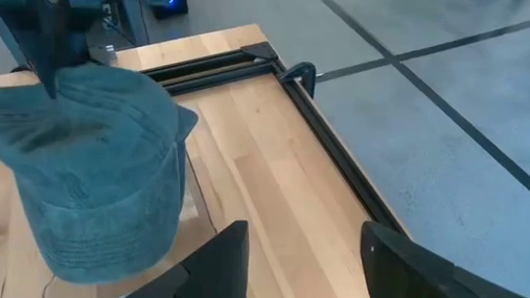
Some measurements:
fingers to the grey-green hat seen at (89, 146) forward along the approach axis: 164 millimeters
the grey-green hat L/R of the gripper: left
